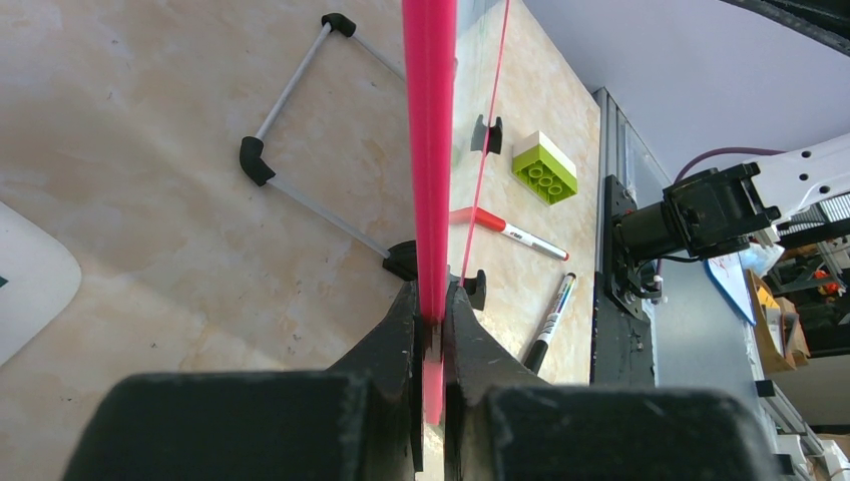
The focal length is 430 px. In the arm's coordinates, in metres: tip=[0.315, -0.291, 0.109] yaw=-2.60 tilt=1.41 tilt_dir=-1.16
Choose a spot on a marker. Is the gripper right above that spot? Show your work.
Marker: at (538, 350)
Spot straight below the gripper: (302, 351)
Gap right in the picture ≈ 0.190 m
Gap up in the picture ≈ 0.031 m
Picture right, in the arm's axes = (cos(yaw), sin(yaw)) = (cos(-2.60), sin(-2.60)) = (-0.857, -0.516)
Picture up, in the arm's axes = (-sin(yaw), cos(yaw)) = (0.516, -0.857)
Move = gap right · picture right + gap up · picture up = 0.190 · (-0.857, -0.516) + 0.031 · (0.516, -0.857) = (-0.147, -0.125) m
Target = tip + move = (0.315, -0.291) + (-0.147, -0.125) = (0.168, -0.416) m
Length of the move = √((-0.147)² + (-0.125)²) = 0.193 m
Lined up (within 0.02 m)? 0.193 ≥ 0.02, so no
